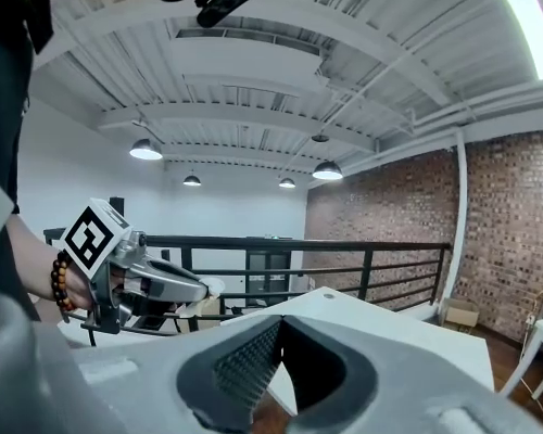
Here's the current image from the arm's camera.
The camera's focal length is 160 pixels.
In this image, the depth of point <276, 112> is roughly 266.6 cm.
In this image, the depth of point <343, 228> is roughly 414.3 cm.
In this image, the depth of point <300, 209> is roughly 646.0 cm.
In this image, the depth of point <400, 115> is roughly 180.5 cm.
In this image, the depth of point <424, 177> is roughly 201.4 cm.
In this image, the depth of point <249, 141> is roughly 403.8 cm.
